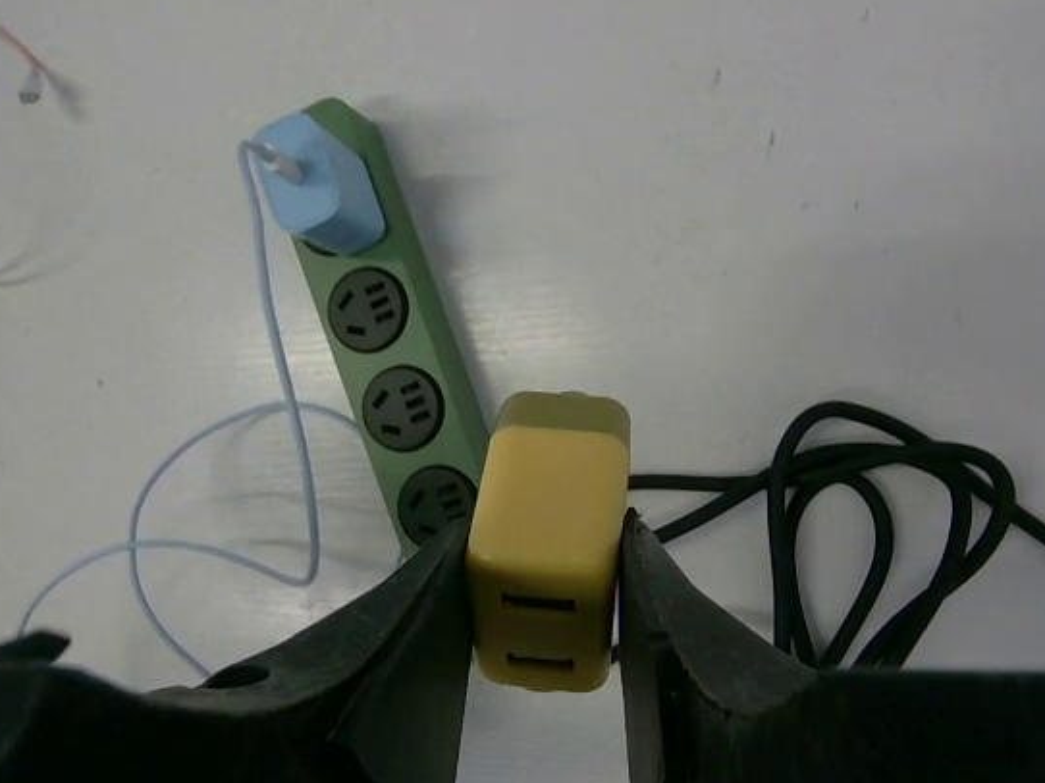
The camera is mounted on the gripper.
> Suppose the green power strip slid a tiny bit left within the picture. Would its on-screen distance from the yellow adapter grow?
yes
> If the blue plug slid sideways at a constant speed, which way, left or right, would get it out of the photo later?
right
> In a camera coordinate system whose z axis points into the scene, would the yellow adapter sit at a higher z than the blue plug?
no
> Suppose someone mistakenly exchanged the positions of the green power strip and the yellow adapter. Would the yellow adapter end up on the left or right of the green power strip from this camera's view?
left
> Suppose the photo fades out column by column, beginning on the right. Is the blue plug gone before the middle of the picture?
no
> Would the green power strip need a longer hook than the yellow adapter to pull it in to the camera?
yes
